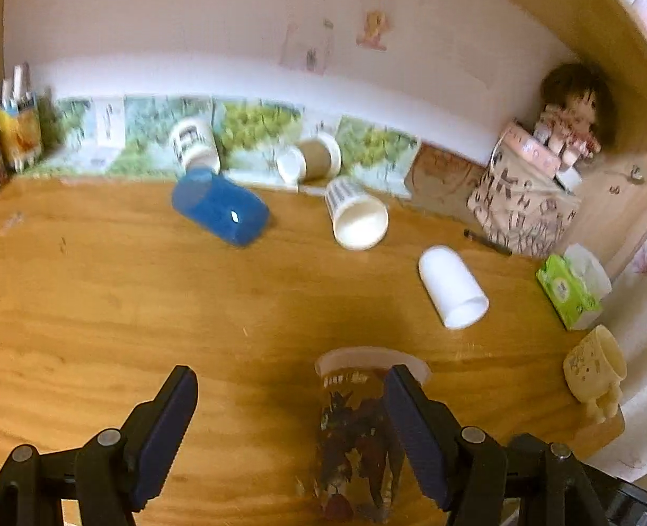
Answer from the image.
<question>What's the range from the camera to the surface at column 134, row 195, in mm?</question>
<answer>377 millimeters.</answer>
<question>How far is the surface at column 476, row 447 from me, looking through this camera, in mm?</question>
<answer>67 millimeters.</answer>
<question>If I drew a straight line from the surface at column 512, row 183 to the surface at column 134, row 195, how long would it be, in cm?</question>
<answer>60.4 centimeters.</answer>
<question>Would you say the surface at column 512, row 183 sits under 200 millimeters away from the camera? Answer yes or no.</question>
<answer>No.</answer>
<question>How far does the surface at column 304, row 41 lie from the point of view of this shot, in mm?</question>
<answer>406 millimeters.</answer>
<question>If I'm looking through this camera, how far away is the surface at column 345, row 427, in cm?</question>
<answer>18.0 centimeters.</answer>
